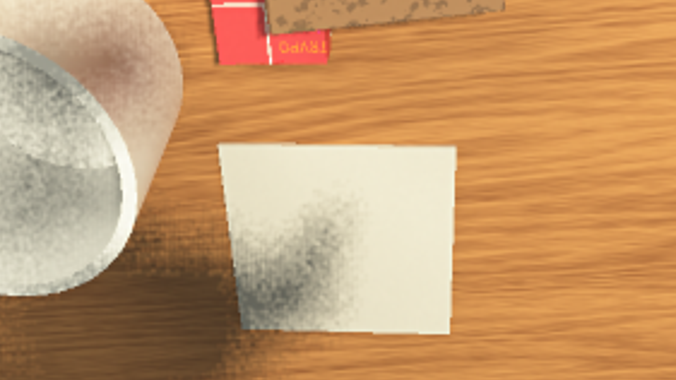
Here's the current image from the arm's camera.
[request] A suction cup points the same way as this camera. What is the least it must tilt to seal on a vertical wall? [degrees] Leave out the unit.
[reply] 59
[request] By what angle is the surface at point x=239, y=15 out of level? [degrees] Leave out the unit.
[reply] 0
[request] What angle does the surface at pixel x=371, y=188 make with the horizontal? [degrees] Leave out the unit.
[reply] 0
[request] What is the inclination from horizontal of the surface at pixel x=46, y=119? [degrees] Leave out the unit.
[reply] 0
